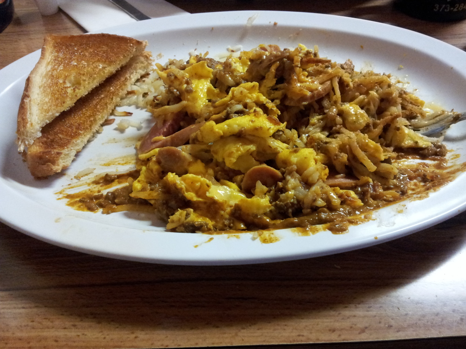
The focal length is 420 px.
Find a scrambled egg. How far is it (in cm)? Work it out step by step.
Position in the image: (276, 142)
Edge pixels: (140, 161), (427, 140)
Span in pixels = √((427 − 140)² + (161 − 140)²) = 288 px
Physical span ≈ 16.4 cm
Distance = focal length × physical span ÷ span in pixels = 420 × 16.4 ÷ 288 = 23.9 cm
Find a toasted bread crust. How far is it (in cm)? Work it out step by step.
Position in the image: (68, 77)
Edge pixels: (16, 131), (119, 36)
Span in pixels = √((119 − 16)² + (131 − 36)²) = 140 px
Physical span ≈ 10.1 cm
Distance = focal length × physical span ÷ span in pixels = 420 × 10.1 ÷ 140 = 30.3 cm
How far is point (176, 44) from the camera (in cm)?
35.9
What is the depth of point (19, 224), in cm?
20.7
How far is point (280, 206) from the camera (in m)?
0.22
